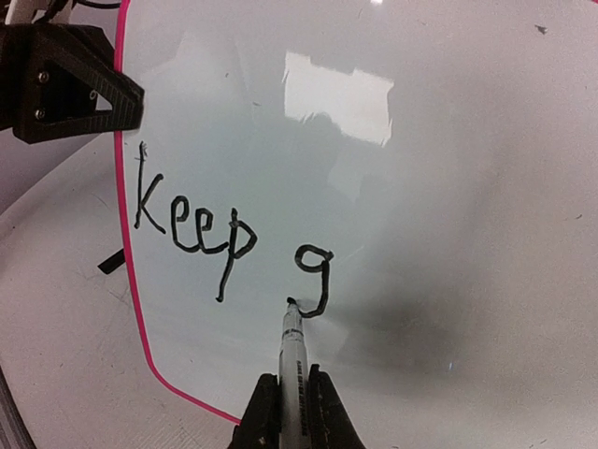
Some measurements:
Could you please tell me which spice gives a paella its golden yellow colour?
Saffron

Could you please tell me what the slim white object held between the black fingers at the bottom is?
It is a marker.

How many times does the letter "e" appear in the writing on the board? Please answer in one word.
Two

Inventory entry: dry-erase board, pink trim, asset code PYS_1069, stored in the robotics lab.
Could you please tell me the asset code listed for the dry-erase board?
The asset code is PYS_1069.

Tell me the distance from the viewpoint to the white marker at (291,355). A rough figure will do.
Around 10 centimetres.

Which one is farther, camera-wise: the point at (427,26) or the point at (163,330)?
The point at (163,330).

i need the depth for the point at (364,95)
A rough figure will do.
Around 10 centimetres.

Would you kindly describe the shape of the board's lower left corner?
Rounded

